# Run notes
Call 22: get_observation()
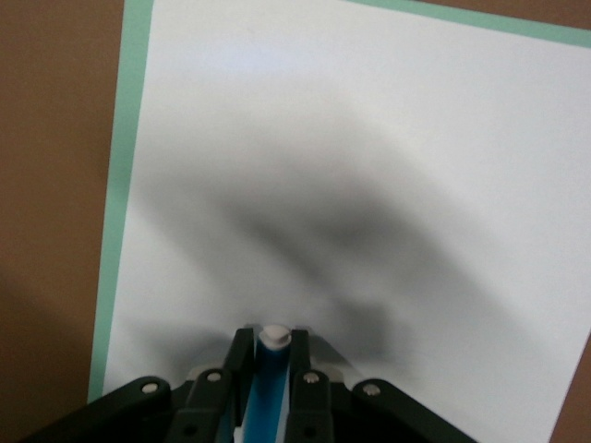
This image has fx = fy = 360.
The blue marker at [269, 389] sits 0.152 m from the camera.
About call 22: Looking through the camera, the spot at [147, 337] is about 0.172 m away.
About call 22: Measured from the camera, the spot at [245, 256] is 0.161 m away.
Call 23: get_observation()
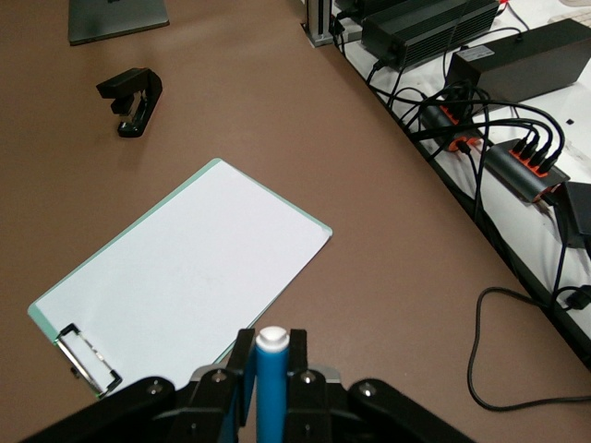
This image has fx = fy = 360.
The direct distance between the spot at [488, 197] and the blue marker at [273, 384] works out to 0.445 m.
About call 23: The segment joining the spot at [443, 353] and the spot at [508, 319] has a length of 0.084 m.
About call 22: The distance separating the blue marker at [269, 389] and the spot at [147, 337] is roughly 0.066 m.
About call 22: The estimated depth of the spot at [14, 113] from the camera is 0.161 m.
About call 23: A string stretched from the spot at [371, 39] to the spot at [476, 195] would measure 0.377 m.
